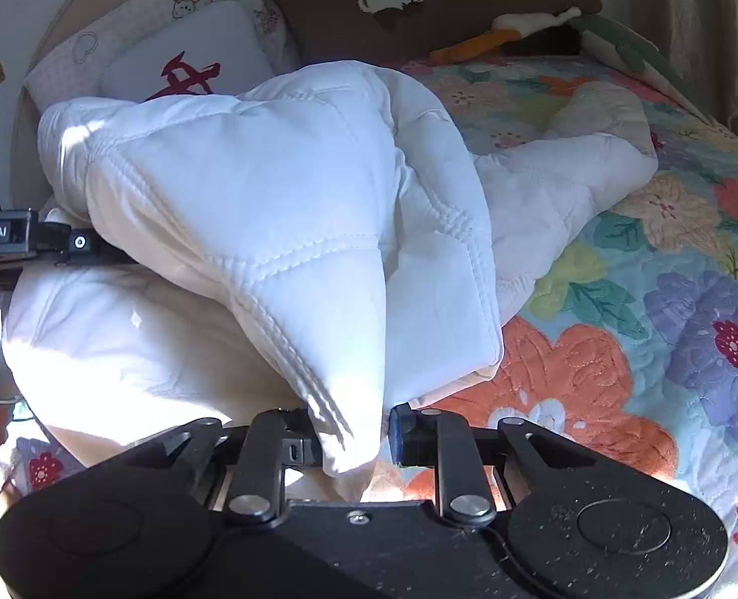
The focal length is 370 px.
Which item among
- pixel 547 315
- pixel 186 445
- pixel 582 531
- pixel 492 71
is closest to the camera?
pixel 582 531

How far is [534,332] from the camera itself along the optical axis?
0.760 feet

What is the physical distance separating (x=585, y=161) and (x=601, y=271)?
10.2 cm

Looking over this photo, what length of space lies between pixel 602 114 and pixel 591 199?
0.153 meters

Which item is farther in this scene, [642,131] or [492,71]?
[492,71]

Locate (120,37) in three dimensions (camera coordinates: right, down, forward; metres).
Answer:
(-0.500, -0.542, 0.481)

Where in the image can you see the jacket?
[271,204]

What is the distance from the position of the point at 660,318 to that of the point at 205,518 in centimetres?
29.4

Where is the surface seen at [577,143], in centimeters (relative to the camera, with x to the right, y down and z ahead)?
(19.6, -14.5, 28.3)

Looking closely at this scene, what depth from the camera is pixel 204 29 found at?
487 millimetres

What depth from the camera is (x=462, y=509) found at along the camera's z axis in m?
0.053

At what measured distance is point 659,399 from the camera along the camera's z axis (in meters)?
0.179

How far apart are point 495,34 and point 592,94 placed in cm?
30.0

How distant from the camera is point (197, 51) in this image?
1.652 feet

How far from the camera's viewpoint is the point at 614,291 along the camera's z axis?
237mm

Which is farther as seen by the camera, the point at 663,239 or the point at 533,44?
the point at 533,44

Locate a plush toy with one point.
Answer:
[523, 32]

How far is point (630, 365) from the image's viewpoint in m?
0.199

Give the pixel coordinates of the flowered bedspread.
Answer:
(638,315)

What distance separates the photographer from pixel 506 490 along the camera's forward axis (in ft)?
0.227
